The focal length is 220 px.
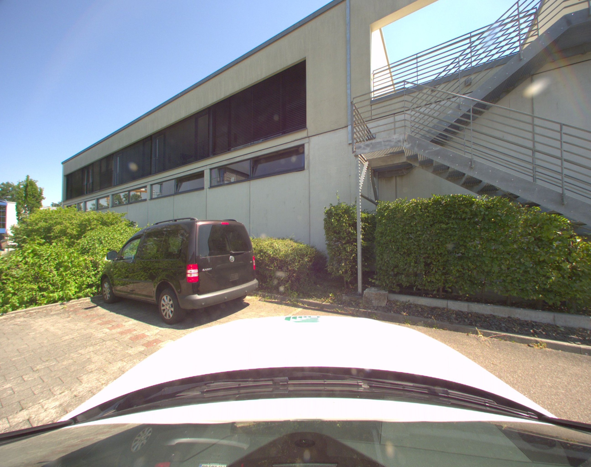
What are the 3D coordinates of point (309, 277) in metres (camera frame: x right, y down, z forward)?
(0.26, 1.14, 5.62)

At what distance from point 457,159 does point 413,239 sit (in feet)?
5.16

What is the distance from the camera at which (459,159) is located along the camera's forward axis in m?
3.89

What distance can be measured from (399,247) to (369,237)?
1.59 meters

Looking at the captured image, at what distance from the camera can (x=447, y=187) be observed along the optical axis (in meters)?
5.76

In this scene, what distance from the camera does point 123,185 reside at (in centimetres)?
1570

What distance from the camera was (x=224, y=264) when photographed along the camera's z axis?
4.08 m

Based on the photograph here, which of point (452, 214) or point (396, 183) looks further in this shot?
point (396, 183)

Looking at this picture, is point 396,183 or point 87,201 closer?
point 396,183

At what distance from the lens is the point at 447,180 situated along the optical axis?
15.8 ft

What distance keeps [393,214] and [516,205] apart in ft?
6.75

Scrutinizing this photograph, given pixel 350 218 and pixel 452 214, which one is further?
pixel 350 218

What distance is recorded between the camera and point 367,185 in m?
5.76

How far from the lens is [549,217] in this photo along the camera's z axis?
10.9 feet

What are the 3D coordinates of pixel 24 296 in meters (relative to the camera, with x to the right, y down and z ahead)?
(-6.00, 1.37, 4.83)

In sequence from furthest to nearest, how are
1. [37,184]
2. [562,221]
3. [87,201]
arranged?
[37,184] → [87,201] → [562,221]

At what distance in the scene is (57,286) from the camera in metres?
5.48

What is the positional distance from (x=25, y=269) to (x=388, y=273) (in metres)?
7.94

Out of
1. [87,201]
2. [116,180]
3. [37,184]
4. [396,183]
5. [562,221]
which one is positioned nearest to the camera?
[562,221]

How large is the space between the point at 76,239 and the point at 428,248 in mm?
14849

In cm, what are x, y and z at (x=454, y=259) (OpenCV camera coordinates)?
(271, 46, 387)

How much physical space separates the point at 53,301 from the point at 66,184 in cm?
2621

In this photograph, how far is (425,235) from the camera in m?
4.06
